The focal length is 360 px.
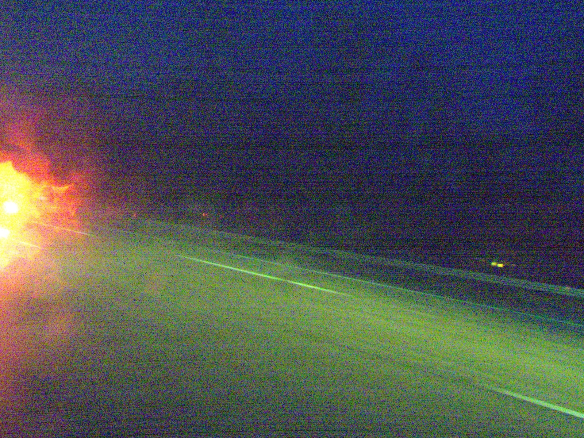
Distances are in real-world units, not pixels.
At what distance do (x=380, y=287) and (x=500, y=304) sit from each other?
552cm

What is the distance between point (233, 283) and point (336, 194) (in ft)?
71.4

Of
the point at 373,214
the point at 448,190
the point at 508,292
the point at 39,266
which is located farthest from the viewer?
the point at 373,214

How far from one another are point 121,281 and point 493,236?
28.7 m

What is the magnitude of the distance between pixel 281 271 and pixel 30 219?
743 cm

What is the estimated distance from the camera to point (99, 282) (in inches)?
285

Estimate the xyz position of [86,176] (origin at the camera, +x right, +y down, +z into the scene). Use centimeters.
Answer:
(-2717, -541, 4939)

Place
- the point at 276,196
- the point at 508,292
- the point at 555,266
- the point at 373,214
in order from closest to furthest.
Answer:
the point at 508,292
the point at 555,266
the point at 276,196
the point at 373,214

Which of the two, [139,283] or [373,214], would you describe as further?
[373,214]

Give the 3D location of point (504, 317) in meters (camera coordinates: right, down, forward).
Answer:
(8.43, 3.75, 13.76)

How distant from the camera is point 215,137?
4072 cm

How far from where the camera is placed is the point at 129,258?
1118cm

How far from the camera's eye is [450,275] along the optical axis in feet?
49.1

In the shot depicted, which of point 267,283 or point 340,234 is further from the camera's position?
point 340,234

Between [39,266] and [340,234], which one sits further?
[340,234]

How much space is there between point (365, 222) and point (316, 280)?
30850 mm

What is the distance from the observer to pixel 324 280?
39.8 ft

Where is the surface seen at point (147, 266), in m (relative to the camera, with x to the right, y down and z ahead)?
(-3.96, 1.25, 10.07)

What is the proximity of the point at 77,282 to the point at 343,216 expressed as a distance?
80.2 feet

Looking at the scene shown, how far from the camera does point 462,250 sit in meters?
30.2

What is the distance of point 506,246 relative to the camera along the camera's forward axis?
2861cm

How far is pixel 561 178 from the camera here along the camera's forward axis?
39071mm

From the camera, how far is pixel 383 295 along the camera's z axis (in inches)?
384
